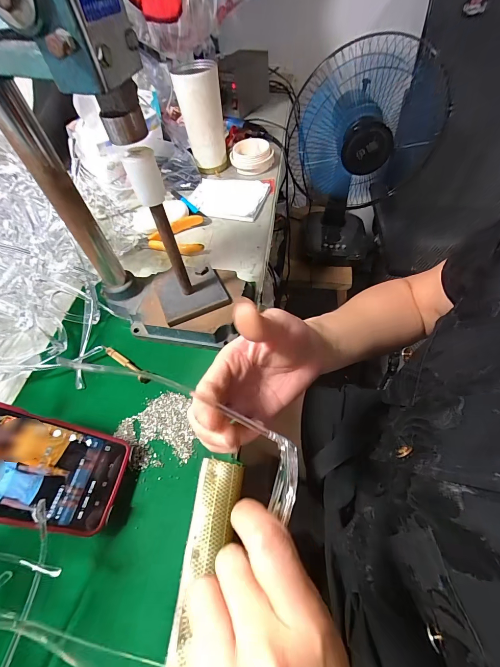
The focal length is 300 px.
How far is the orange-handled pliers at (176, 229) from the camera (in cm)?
49.7
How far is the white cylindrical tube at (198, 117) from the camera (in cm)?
57.7
